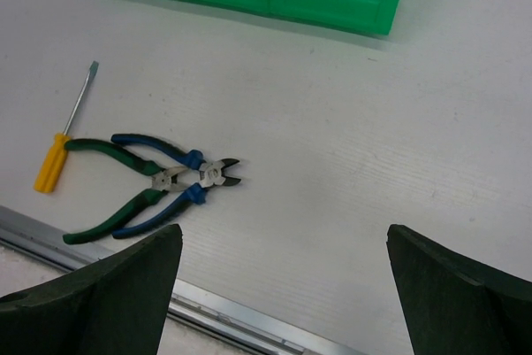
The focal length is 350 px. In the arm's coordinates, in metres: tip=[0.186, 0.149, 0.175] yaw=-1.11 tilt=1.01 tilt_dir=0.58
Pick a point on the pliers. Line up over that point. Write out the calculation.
Pliers: at (177, 179)
Spot straight below the gripper: (320, 237)
Error right in the picture ≈ -0.146 m
Error up in the picture ≈ 0.060 m
Picture right, in the arm's axes = (cos(yaw), sin(yaw)) = (cos(-1.11), sin(-1.11)) = (0.445, -0.896)
Picture up, in the arm's axes = (-sin(yaw), cos(yaw)) = (0.896, 0.445)
Move = error right · picture right + error up · picture up = -0.146 · (0.445, -0.896) + 0.060 · (0.896, 0.445) = (-0.011, 0.158) m
Goal = tip + move = (0.186, 0.149) + (-0.011, 0.158) = (0.175, 0.307) m
Length of the move = √((-0.011)² + 0.158²) = 0.158 m
Already lined up (within 0.02 m)? 0.158 ≥ 0.02, so no
